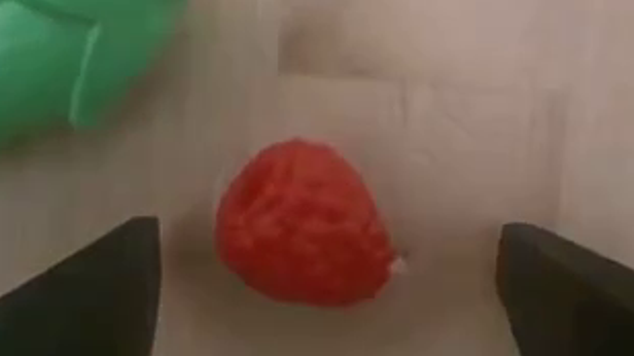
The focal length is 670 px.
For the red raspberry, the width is 0.027 m.
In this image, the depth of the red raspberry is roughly 0.094 m.
